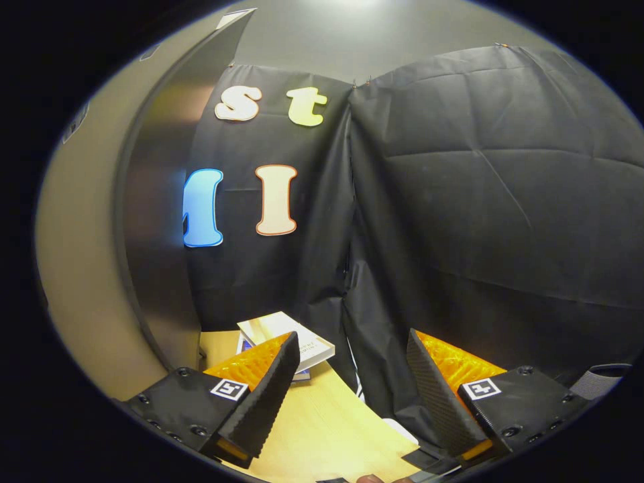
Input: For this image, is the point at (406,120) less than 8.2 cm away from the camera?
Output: No.
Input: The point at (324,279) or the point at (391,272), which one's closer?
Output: point at (391,272)
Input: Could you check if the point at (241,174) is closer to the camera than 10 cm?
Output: No.
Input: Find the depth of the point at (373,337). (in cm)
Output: 24.6
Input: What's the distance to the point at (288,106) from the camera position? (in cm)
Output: 23.4
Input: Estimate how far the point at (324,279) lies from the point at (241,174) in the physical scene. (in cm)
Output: 18.3
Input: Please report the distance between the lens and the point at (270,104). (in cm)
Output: 22.2
